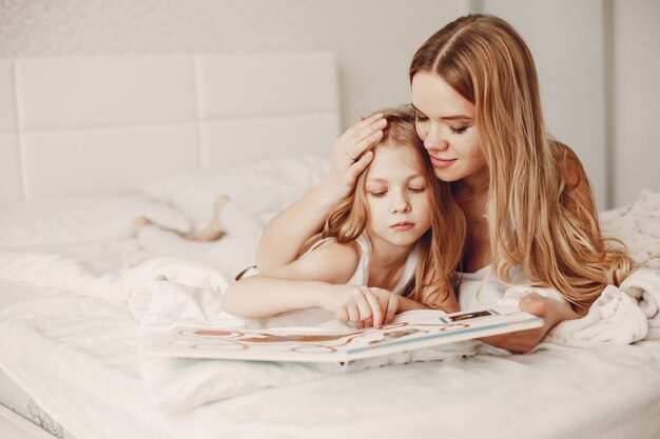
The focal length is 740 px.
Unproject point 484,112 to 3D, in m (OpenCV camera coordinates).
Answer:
(0.29, -0.20, 1.40)

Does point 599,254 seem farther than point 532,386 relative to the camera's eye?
Yes

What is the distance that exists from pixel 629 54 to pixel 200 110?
1.87 m

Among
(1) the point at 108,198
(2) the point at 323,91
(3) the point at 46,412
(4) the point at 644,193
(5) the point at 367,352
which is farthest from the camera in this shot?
(2) the point at 323,91

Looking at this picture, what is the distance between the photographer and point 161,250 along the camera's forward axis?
2.21 meters

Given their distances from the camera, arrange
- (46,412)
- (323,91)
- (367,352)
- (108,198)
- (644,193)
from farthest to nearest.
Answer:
(323,91), (108,198), (644,193), (46,412), (367,352)

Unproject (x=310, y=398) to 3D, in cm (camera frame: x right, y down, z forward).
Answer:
(-3, 25, 105)

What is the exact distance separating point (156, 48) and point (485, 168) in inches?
68.9

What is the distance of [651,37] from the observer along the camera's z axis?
10.3 ft

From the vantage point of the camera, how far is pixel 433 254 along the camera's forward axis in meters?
1.53

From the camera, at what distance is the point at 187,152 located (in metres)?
2.95

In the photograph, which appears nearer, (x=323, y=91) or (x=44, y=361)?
(x=44, y=361)

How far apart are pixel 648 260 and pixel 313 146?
6.18 ft

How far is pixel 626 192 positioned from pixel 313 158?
1.46 m

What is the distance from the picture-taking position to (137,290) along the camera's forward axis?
163 centimetres

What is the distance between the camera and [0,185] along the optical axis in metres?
2.58

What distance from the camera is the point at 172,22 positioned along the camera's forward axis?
295cm

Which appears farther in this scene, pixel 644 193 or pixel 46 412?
pixel 644 193

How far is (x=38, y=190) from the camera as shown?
8.69 feet

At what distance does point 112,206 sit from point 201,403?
1.55 meters

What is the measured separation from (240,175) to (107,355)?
1.46 m

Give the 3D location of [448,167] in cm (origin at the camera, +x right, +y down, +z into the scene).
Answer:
(23, -10, 145)

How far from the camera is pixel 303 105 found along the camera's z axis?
3.21 meters
